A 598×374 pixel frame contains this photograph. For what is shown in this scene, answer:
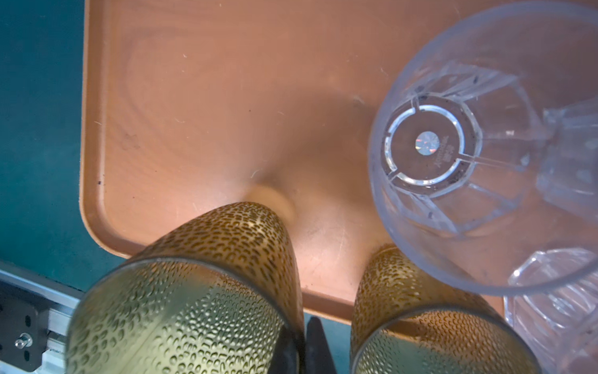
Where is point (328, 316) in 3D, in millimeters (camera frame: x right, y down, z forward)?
(21, 87, 196)

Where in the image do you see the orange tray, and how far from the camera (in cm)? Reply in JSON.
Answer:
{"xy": [89, 128], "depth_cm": 19.5}

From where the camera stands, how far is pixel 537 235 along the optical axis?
169 millimetres

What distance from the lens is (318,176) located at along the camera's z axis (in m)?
0.183

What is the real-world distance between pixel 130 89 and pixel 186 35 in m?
0.057

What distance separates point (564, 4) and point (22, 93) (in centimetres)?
37.4

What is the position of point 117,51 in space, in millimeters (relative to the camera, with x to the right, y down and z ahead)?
(-132, -92, 189)

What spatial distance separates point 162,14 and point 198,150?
0.090 m

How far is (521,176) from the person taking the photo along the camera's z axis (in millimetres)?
164

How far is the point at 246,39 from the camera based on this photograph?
0.573 ft

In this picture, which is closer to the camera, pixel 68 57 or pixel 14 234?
pixel 68 57

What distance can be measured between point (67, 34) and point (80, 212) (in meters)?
0.126

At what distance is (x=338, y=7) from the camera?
0.163 meters

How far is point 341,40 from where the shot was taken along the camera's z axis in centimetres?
16.6

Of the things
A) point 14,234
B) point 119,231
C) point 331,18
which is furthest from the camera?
point 14,234

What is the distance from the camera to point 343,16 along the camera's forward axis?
164mm

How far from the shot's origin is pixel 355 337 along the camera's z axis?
121mm

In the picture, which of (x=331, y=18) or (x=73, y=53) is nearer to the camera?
(x=331, y=18)

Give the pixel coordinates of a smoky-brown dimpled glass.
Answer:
(177, 336)
